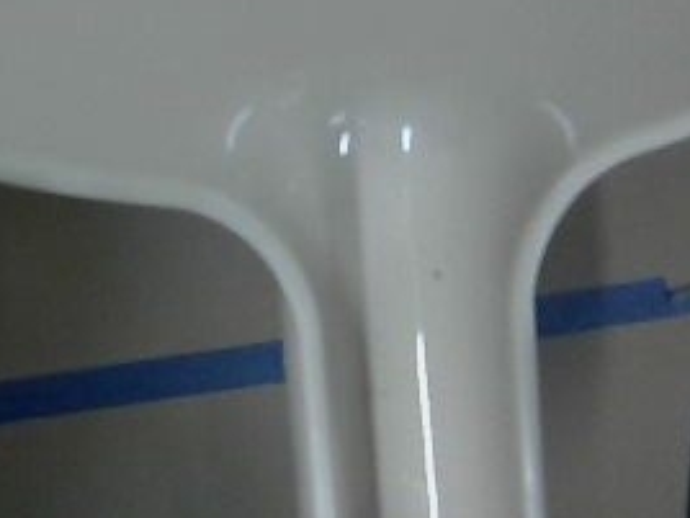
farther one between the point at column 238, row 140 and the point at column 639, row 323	point at column 639, row 323
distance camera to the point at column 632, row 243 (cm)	23.4
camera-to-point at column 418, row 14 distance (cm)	17.6
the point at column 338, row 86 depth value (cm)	16.5
